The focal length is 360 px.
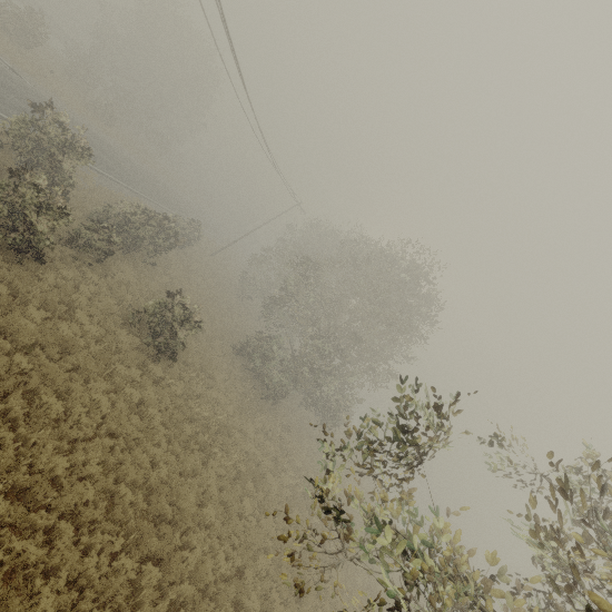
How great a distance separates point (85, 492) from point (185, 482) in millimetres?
4090

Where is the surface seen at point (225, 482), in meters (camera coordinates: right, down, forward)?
(-3.12, 6.79, 13.92)

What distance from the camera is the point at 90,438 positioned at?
33.5ft

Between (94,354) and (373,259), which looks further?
(373,259)

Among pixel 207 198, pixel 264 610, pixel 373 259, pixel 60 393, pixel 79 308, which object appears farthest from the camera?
pixel 207 198

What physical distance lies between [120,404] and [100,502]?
121 inches

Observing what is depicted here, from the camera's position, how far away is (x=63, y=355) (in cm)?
1090

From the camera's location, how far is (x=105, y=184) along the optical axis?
2520 cm

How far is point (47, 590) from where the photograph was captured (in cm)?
644

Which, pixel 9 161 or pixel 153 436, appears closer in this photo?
pixel 153 436

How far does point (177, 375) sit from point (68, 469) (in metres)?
6.83

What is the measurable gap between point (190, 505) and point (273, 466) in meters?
7.35

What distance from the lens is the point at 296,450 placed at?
22.9m

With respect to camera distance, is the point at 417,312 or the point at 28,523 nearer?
the point at 28,523

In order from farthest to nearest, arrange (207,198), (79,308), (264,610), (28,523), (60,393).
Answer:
(207,198) > (79,308) > (264,610) > (60,393) > (28,523)

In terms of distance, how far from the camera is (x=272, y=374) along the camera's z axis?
74.6ft

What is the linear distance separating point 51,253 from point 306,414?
22009 mm

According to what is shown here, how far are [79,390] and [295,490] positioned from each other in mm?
13031
